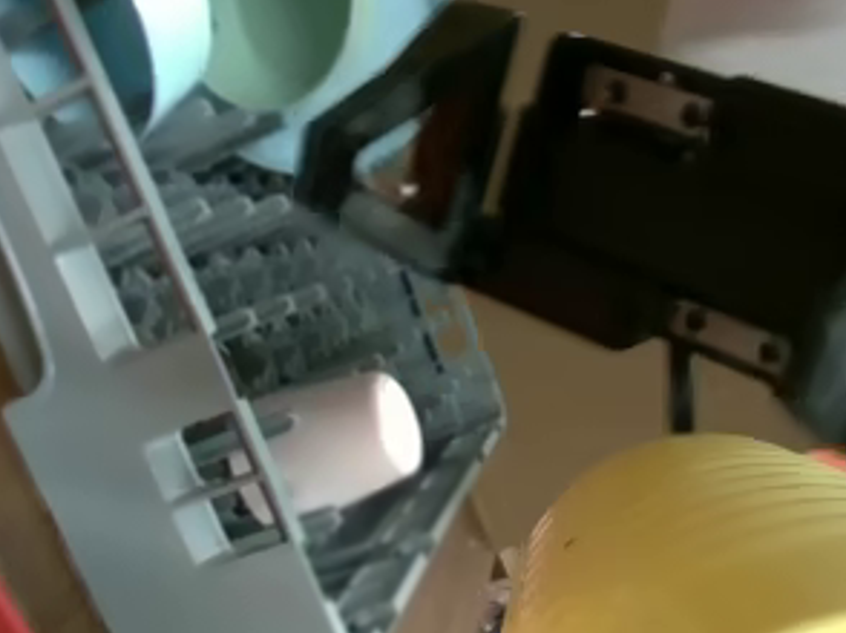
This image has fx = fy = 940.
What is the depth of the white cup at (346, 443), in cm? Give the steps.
True size ≈ 6.2 cm
Edges: (325, 382), (365, 496)
Apparent size = √((365 − 325)² + (496 − 382)²) = 121 px
Depth = focal length × true size ÷ apparent size = 940 × 6.2 ÷ 121 = 48.2 cm
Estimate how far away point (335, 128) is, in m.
0.166
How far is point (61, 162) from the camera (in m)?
0.372
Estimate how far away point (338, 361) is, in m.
0.672
